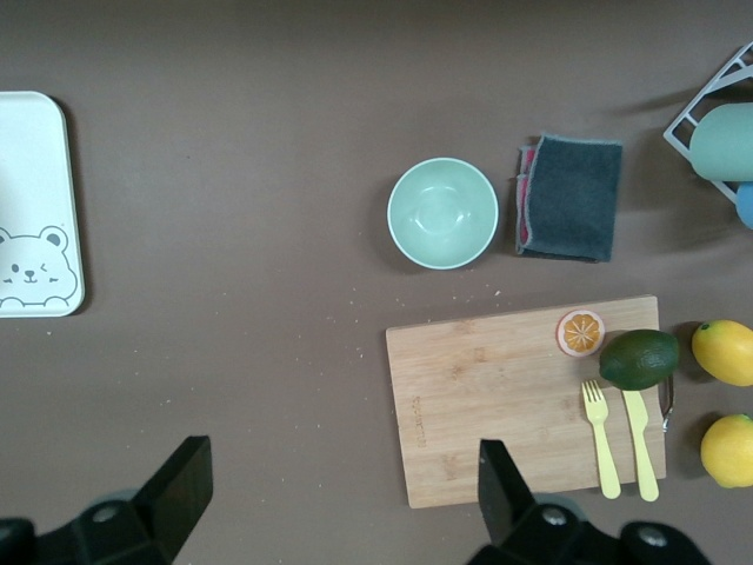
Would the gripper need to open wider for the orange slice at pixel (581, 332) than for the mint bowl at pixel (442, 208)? no
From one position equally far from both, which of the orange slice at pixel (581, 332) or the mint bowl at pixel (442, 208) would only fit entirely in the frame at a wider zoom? the mint bowl
